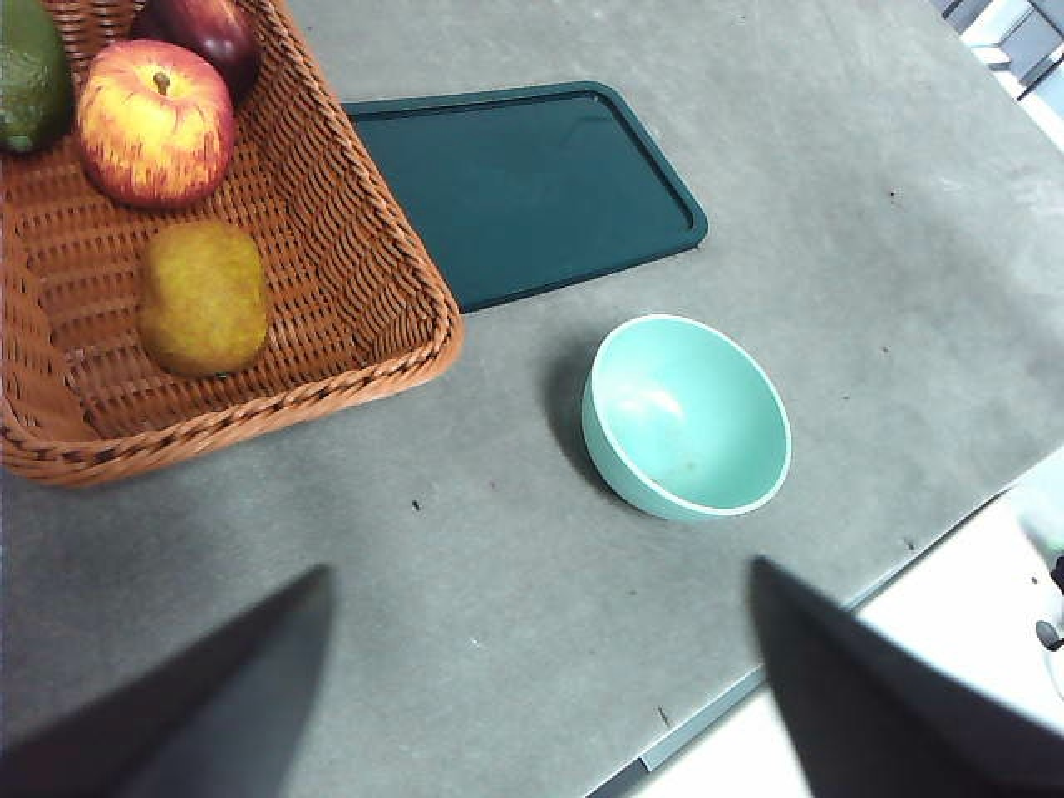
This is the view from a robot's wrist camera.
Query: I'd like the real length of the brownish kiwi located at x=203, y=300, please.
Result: I'd put the brownish kiwi located at x=203, y=300 at 6.9 cm.
